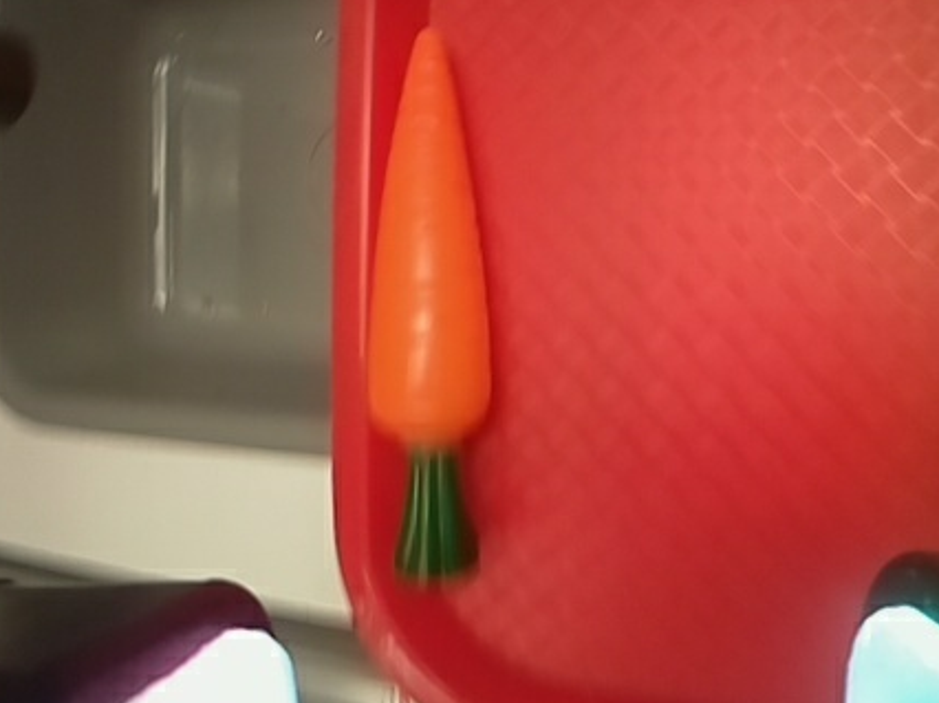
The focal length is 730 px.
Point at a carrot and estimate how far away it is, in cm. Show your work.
Location: (411, 263)
Endpoints: (429, 29), (429, 578)
Span in the image = 578 − 29 = 549 px
Physical span ≈ 14.1 cm
Depth = focal length × physical span / span in the image = 730 × 14.1 / 549 = 18.7 cm
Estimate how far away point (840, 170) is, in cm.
16.8
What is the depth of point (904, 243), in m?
0.165
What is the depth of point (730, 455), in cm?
17.9
